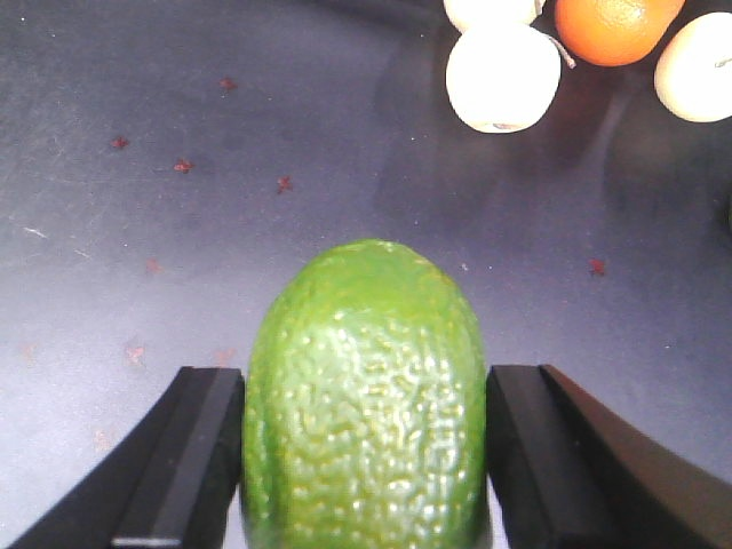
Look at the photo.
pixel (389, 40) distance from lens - 473 mm
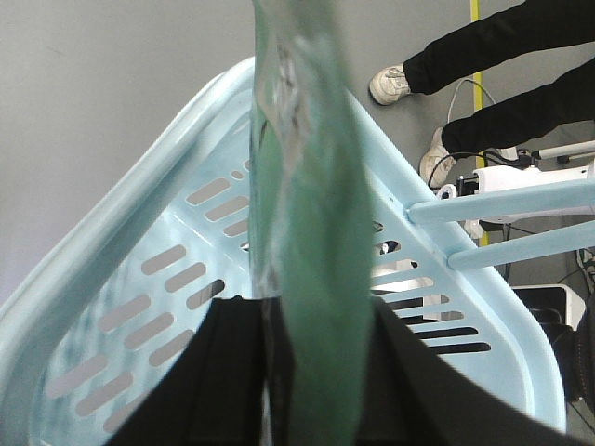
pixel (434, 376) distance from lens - 77 mm
